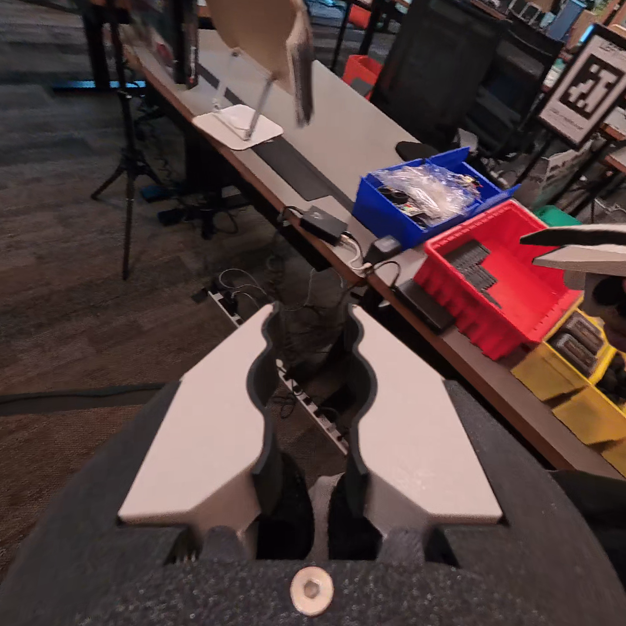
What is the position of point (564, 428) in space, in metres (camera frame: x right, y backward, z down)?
(0.478, -0.639, 0.222)

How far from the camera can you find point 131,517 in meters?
0.060

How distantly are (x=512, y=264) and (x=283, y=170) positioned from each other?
66.3 cm

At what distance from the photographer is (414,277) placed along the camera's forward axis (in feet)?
2.500

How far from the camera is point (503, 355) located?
679mm

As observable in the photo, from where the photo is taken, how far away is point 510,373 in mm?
692

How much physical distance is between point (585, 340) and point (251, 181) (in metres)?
0.833

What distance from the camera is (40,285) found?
54.41 inches

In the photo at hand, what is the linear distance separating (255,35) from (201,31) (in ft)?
2.222

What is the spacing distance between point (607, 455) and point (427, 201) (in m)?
0.637

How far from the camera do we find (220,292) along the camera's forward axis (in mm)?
1586

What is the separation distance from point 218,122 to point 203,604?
3.840 feet

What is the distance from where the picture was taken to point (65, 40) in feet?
8.580

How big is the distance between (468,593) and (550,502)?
2.8 centimetres

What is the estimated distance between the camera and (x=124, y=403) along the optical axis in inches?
46.65

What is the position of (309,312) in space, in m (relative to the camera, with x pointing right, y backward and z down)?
(-0.014, -1.676, 0.007)

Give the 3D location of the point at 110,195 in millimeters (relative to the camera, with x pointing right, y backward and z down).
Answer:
(-988, -1797, -559)

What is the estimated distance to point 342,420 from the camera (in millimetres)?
1343
